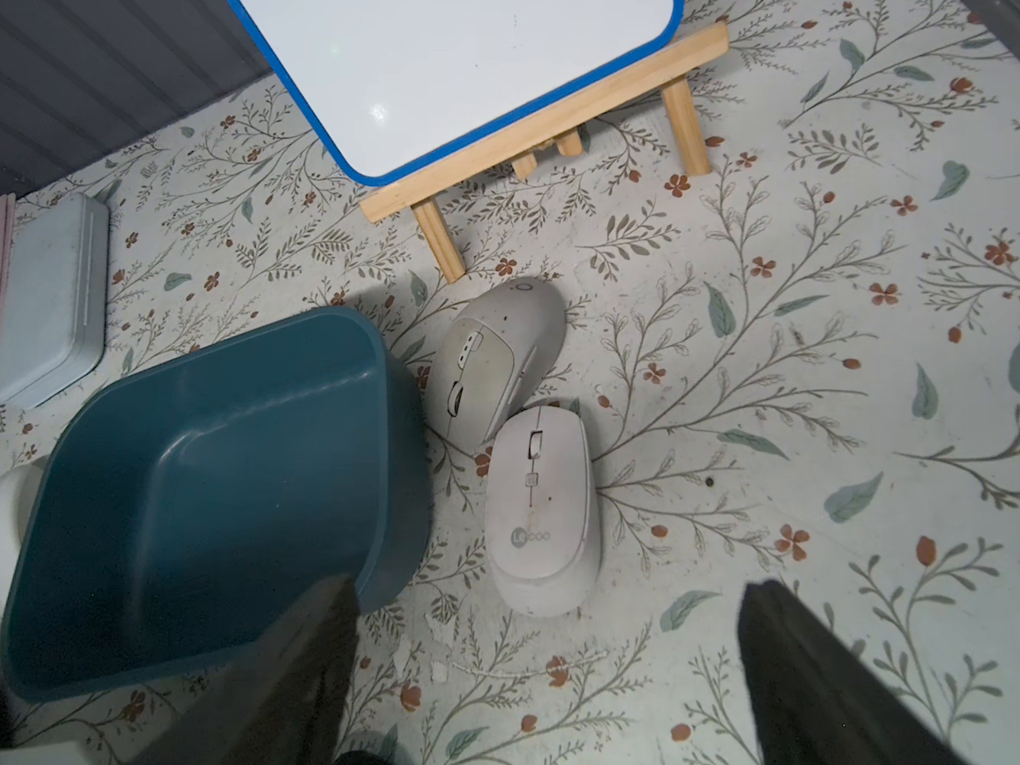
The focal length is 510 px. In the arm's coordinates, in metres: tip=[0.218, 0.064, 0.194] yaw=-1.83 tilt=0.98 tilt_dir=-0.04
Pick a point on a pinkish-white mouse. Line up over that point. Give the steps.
Pinkish-white mouse: pixel (540, 508)
Going straight down, the gripper lands at: (670, 606)
Gap right in the picture ≈ -0.057 m
Gap up in the picture ≈ 0.040 m
Picture right, in the arm's axes = (cos(yaw), sin(yaw)) = (cos(-1.83), sin(-1.83)) = (-0.256, -0.967)
Picture up, in the arm's axes = (-sin(yaw), cos(yaw)) = (0.967, -0.256)
Move = gap right × picture right + gap up × picture up = -0.057 × (-0.256, -0.967) + 0.040 × (0.967, -0.256) = (0.053, 0.045) m
Target = tip + move = (0.218, 0.064) + (0.053, 0.045) = (0.271, 0.109) m
Length of the move = √(0.053² + 0.045²) = 0.070 m
Lined up already (within 0.02 m)? 0.070 ≥ 0.02, so no
